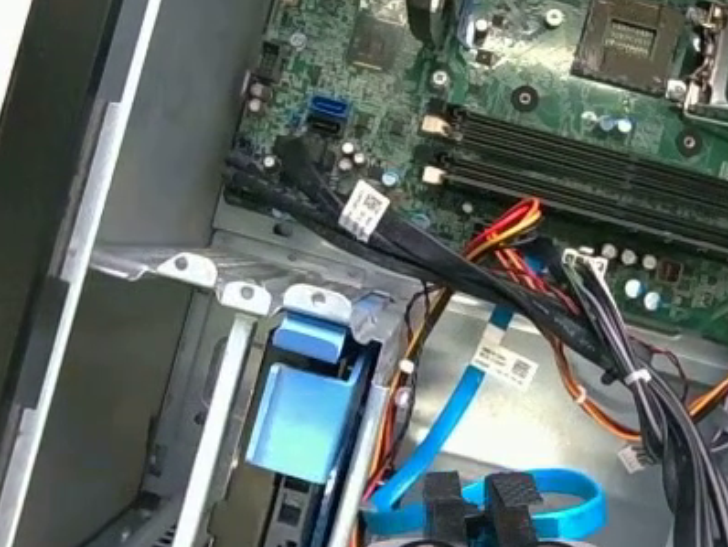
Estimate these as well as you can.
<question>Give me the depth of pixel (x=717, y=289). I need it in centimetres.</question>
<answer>30.7</answer>
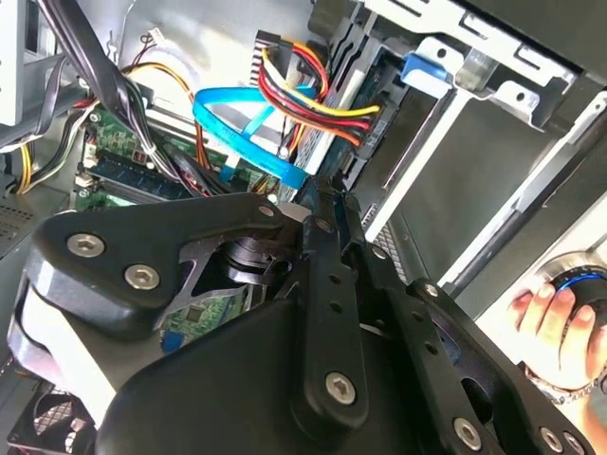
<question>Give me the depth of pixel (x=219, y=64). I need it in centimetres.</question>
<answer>28.1</answer>
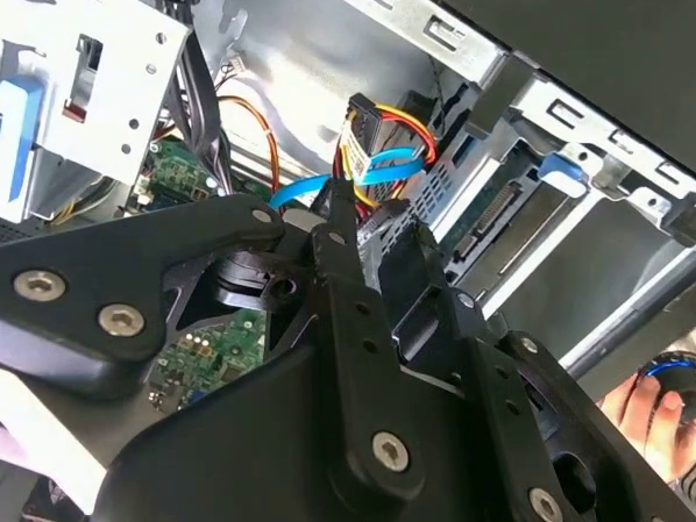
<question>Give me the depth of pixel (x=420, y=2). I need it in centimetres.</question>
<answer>12.6</answer>
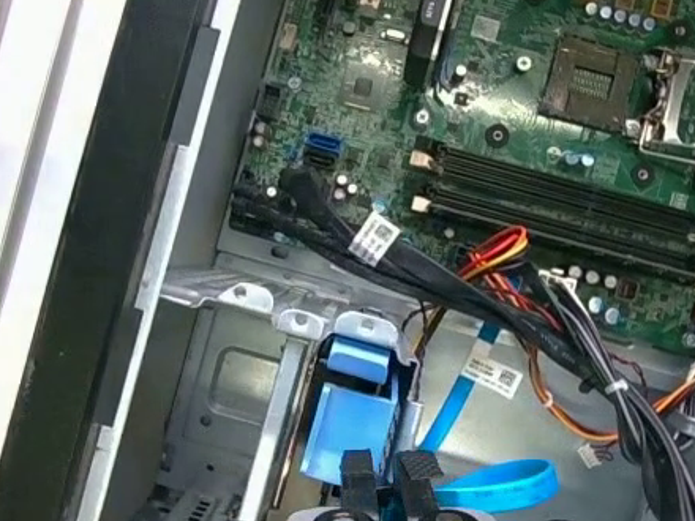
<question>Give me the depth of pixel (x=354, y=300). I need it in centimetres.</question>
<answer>31.3</answer>
